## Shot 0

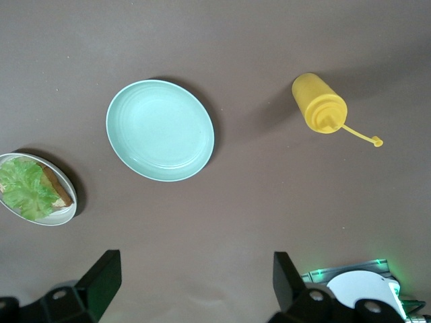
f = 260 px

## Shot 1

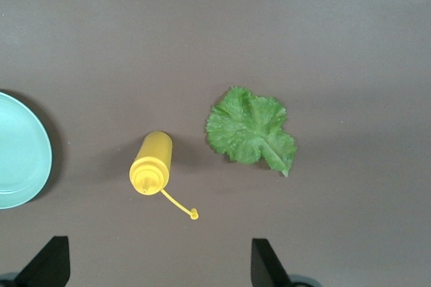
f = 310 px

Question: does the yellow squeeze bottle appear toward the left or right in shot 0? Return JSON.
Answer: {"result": "right"}

